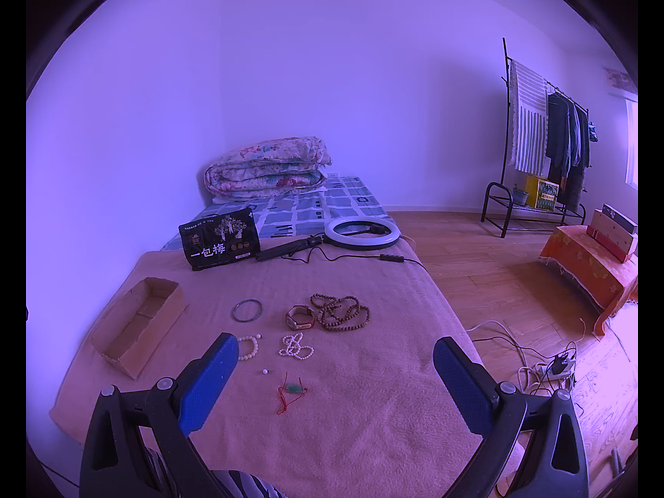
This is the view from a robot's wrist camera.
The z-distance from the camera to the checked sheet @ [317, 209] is 1083 mm.
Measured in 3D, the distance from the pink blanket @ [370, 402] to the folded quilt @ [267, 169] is 1265 mm.
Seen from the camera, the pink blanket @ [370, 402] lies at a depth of 314 mm.
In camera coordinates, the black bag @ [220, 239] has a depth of 640 mm.
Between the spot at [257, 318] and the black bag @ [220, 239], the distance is 305 mm.
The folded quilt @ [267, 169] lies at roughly 1227 mm from the camera.
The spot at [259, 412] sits 299 mm from the camera.
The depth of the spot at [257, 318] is 475 mm.
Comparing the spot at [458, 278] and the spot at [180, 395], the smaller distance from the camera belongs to the spot at [180, 395].
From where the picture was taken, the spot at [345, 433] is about 272 mm away.
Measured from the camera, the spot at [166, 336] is 417 mm away.
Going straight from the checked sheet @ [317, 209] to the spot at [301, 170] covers 335 mm.
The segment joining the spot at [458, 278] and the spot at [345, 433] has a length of 1059 mm.
